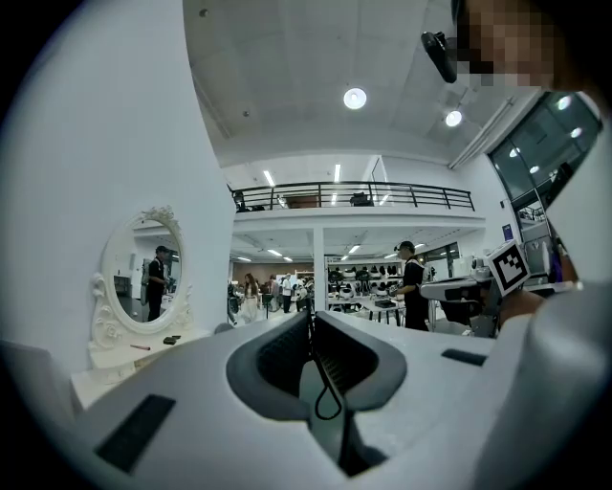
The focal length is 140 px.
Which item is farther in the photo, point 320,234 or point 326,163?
point 326,163

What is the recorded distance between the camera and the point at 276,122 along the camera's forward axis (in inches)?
145.96

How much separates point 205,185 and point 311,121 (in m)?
4.327

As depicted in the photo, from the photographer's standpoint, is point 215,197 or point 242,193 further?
point 242,193

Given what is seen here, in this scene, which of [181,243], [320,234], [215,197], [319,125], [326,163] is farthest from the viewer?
[326,163]

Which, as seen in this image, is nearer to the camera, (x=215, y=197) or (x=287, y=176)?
(x=215, y=197)

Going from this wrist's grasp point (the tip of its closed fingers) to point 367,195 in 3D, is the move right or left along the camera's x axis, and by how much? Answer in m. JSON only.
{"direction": "right", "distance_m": 1.548}

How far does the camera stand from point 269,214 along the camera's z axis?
3307 mm

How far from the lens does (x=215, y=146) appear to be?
4012mm

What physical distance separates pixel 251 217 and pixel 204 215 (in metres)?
2.437

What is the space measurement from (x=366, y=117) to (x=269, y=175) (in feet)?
13.839

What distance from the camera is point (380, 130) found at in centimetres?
366.9

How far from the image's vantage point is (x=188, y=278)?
0.817 meters

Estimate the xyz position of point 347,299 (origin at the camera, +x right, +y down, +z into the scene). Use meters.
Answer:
(0.829, 1.241, 2.970)

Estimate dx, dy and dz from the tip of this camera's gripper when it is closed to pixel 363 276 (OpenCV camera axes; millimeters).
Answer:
(1182, 692, 2900)

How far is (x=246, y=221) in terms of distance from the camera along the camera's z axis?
3.399 m

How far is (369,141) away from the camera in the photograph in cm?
374.2

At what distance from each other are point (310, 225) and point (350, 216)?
3.128ft

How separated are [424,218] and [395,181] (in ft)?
4.691

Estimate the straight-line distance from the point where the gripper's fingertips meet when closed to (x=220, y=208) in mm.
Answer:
1455

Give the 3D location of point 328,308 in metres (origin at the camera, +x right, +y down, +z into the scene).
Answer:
(0.408, 1.435, 2.934)

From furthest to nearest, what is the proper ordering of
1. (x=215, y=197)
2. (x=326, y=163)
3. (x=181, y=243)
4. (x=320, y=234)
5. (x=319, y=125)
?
(x=326, y=163) > (x=319, y=125) > (x=320, y=234) > (x=215, y=197) > (x=181, y=243)

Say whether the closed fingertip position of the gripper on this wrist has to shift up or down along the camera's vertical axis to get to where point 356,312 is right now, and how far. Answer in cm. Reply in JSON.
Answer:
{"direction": "down", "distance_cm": 168.3}

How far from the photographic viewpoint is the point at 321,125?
3729mm

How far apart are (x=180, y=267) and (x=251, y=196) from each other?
3.631m

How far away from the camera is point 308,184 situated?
366.4cm

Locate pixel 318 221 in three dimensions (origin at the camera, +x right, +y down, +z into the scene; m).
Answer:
(0.215, -0.473, 3.272)
